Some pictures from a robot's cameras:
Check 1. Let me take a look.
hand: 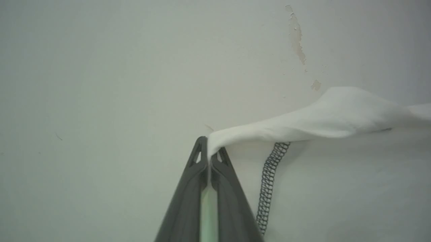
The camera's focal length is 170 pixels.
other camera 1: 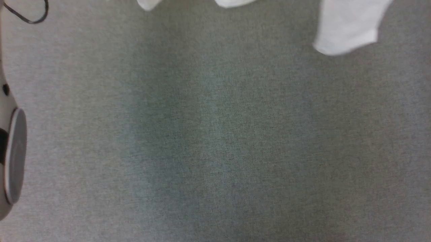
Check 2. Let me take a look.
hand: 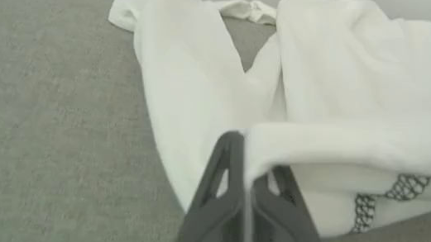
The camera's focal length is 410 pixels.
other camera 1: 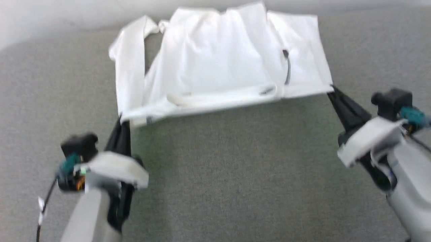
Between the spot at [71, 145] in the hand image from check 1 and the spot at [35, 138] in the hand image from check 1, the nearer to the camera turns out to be the spot at [71, 145] in the hand image from check 1.
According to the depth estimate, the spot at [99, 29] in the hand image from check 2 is 28 centimeters from the camera.
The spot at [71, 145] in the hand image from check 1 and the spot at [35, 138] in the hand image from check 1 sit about 10 centimeters from each other.
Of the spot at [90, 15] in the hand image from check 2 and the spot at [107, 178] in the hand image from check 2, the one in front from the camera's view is the spot at [107, 178] in the hand image from check 2.
